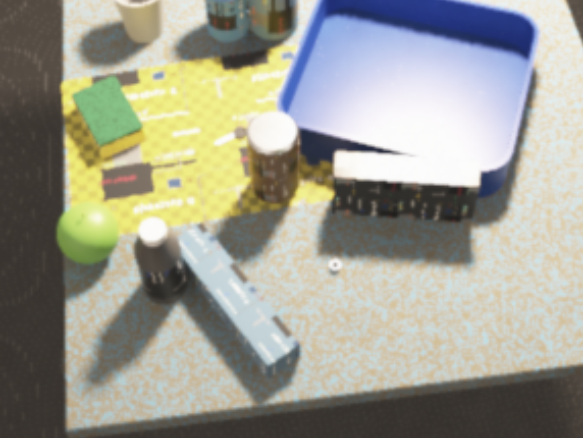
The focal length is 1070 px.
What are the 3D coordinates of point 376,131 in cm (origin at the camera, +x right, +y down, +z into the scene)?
(11.6, -12.1, 147.1)

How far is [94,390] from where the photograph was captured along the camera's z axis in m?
1.28

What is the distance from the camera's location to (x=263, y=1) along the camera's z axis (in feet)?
4.88

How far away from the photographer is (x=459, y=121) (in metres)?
1.48

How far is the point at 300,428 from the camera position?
2192mm

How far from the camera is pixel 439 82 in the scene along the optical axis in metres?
1.51

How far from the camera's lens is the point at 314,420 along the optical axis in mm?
2201

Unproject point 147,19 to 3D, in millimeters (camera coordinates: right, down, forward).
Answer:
(-206, -286, 1513)

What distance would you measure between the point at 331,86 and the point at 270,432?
3.015 ft

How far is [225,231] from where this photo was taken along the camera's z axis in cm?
139.4

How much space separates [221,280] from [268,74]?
35.9cm

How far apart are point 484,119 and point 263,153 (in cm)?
34.7

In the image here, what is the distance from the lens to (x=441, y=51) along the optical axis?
5.064 feet

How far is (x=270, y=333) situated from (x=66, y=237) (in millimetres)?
279

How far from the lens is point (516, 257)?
4.488 ft

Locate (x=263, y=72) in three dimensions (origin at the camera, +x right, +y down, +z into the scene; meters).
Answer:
(-0.040, -0.211, 1.532)
